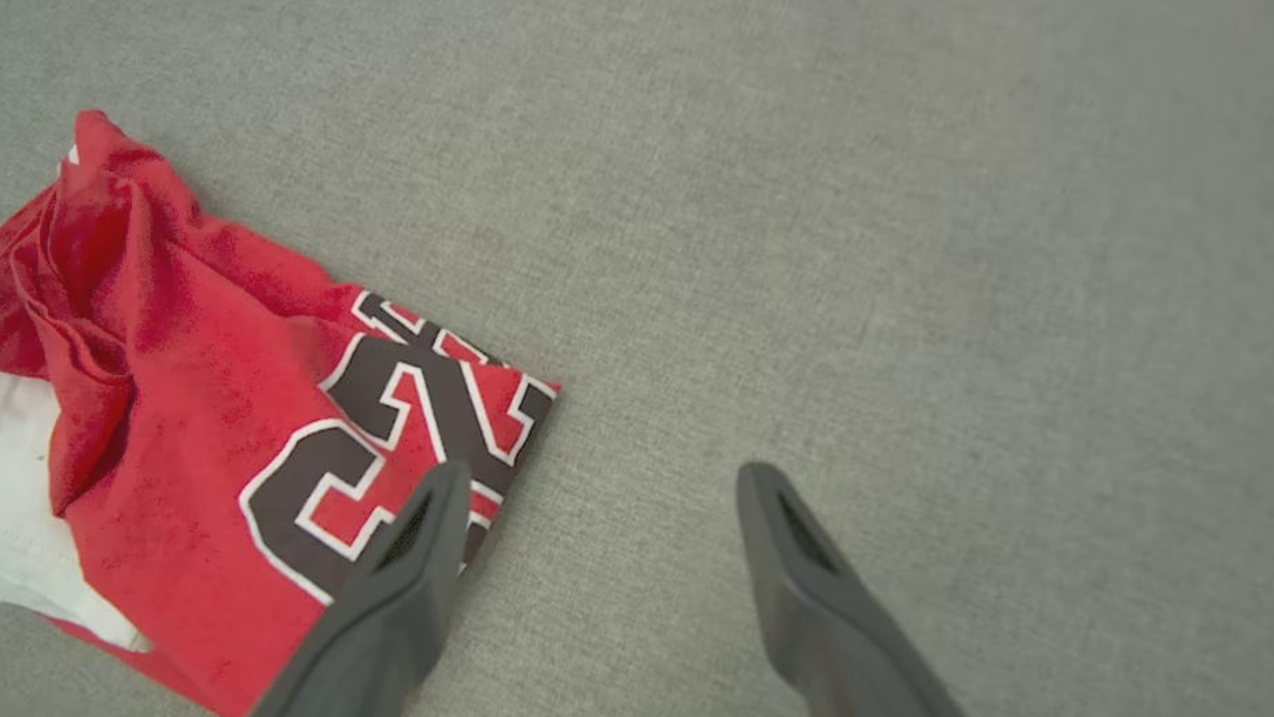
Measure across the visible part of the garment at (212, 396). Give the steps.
Real size ≈ 12.6 cm
Edge pixels: (97, 589), (298, 255)
Size in the image = √((298 − 97)² + (589 − 255)²) = 390 px
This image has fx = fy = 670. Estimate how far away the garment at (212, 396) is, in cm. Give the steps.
Distance = focal length × real size / size in the image = 670 × 12.6 / 390 = 21.6 cm
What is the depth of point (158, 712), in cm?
22.9
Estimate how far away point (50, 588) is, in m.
0.218
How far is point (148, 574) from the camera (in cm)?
19.9
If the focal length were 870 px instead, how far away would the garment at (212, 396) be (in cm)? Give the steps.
Distance = focal length × real size / size in the image = 870 × 12.6 / 390 = 28.1 cm
